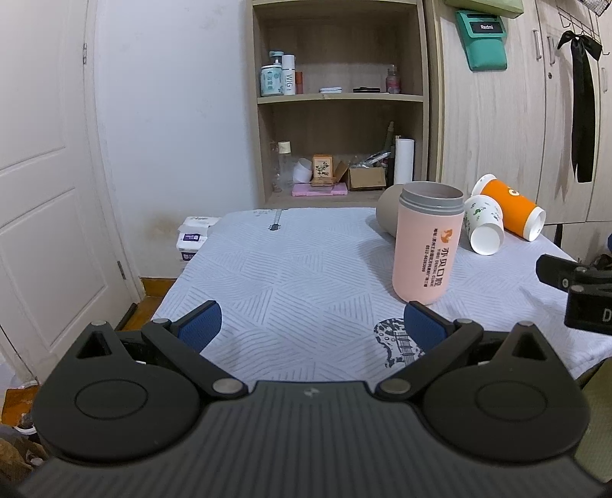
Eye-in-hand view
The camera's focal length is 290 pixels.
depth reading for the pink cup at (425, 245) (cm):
23.3
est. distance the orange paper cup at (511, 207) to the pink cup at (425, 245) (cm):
29.3
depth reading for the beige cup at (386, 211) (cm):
38.9
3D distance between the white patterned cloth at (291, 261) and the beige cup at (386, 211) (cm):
14.9
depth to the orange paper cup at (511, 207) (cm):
39.1
